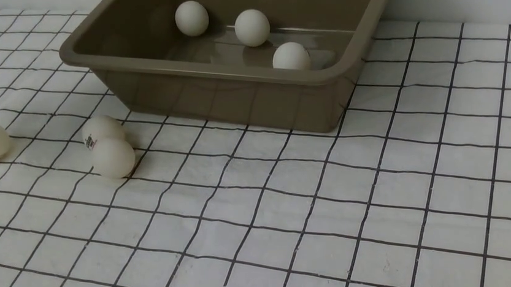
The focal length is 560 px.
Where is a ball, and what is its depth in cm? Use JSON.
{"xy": [251, 26], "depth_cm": 63.4}
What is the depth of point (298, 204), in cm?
48.7
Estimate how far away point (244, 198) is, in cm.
50.2
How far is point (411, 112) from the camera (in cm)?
53.9
